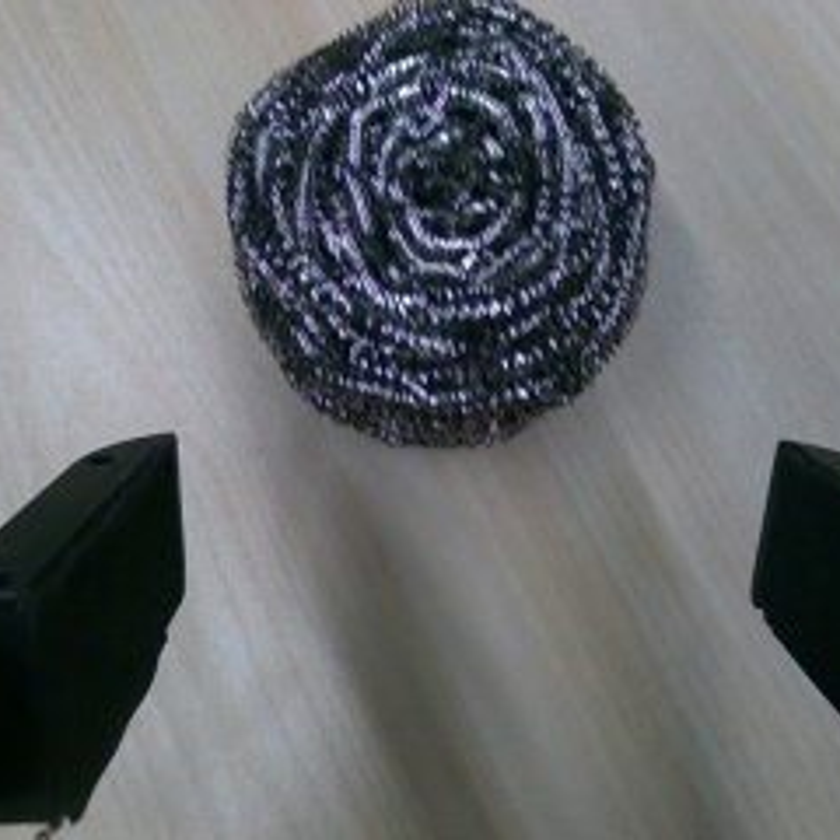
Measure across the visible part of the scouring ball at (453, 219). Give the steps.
True size ≈ 5.6 cm
Edges: (261, 329), (635, 115)
Size in the image = √((635 - 261)² + (329 - 115)²) = 431 px
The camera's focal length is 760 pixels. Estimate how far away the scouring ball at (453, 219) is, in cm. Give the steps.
Distance = focal length × true size / size in the image = 760 × 5.6 / 431 = 9.9 cm
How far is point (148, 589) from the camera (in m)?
0.081
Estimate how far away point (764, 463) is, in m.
0.126
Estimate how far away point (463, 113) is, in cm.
9.5
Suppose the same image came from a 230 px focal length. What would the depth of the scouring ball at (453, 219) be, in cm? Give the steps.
Distance = focal length × true size / size in the image = 230 × 5.6 / 431 = 3.0 cm
